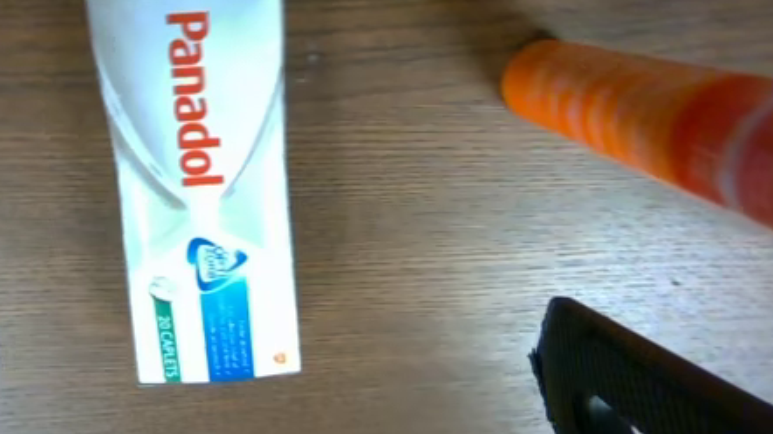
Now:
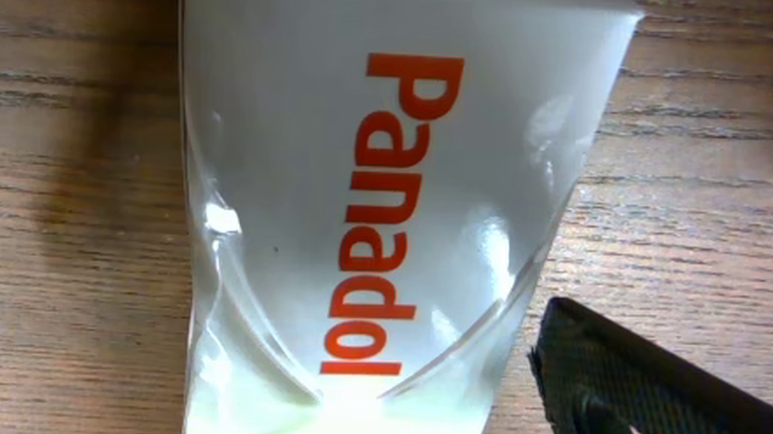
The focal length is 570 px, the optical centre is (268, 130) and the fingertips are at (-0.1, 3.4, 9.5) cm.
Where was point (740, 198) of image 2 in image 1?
[434, 95]
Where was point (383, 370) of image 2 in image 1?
[215, 180]
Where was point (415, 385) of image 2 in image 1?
[235, 189]
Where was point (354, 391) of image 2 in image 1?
[203, 196]
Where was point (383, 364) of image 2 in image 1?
[214, 177]
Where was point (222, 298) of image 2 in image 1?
[124, 144]
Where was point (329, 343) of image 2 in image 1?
[183, 166]
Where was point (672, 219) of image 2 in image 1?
[398, 113]
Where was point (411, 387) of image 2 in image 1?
[234, 190]
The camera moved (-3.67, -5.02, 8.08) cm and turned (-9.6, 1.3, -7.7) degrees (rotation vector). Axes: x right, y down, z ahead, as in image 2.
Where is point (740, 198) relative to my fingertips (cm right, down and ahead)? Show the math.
Match in image 1: (434, 95)
Lens distortion: small
Without the rotation = (434, 95) rotated by (9.6, -1.3, 7.7) degrees = (433, 20)
Disparity in x = 433 - 740 = -307 px
Pixels from centre = 433 - 268 = 165 px
Depth = (focal length * move right - pixels from centre * move ahead) / disparity = (570 * (-3.67) - 165 * 8.08) / (-307) = (-2091.9 - 1333.2) / (-307) = -3425.1 / (-307) = 11.2 cm
Right of the camera = (x - centre x) * depth / focal length = (740 - 268) * 11.2 / 570 = 9.3 cm
Down from the camera = (y - centre y) * depth / focal length = (198 - 130) * 11.2 / 570 = 1.3 cm
From the fingertips = (right, down, depth) - fingertips = (9.3, 1.3, 11.2) - (-0.1, 3.4, 9.5) = (9.4, -2.1, 1.7) cm
Between the fingers? no
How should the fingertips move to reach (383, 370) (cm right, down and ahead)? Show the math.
Match in image 1: (215, 180)
Lens distortion: small
Without the rotation = (215, 180) rotated by (9.6, -1.3, 7.7) degrees = (202, 76)
Disparity in y = 76 - 370 = -294 px
Pixels from centre = 76 - 130 = -54 px
Depth = (focal length * move down - pixels from centre * move ahead) / disparity = (570 * (-5.02) - (-54) * 8.08) / (-294) = (-2861.4 - (-436.32)) / (-294) = -2425.08 / (-294) = 8.2 cm
Right of the camera = (x - centre x) * depth / focal length = (383 - 268) * 8.2 / 570 = 1.7 cm
Down from the camera = (y - centre y) * depth / focal length = (370 - 130) * 8.2 / 570 = 3.5 cm
From the fingertips = (right, down, depth) - fingertips = (1.7, 3.5, 8.2) - (-0.1, 3.4, 9.5) = (1.8, 0.1, -1.3) cm
Between the fingers? yes
